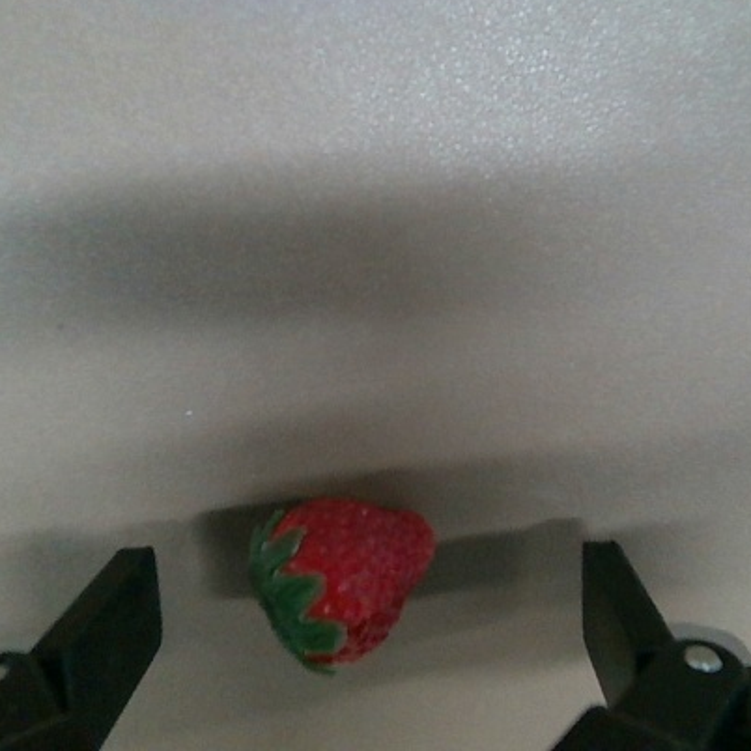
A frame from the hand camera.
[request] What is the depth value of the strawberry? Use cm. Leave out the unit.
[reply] 13.2
